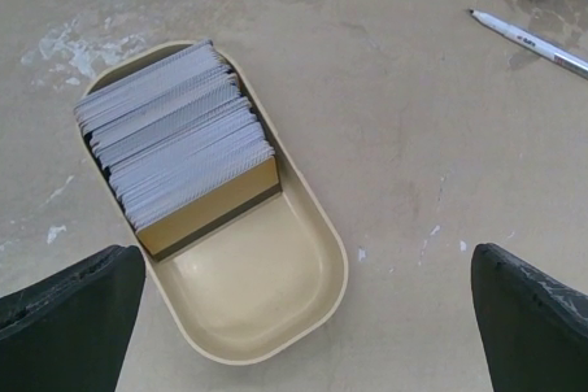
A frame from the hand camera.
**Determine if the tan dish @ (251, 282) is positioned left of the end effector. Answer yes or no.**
yes

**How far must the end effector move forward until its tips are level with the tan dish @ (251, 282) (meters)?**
0.099

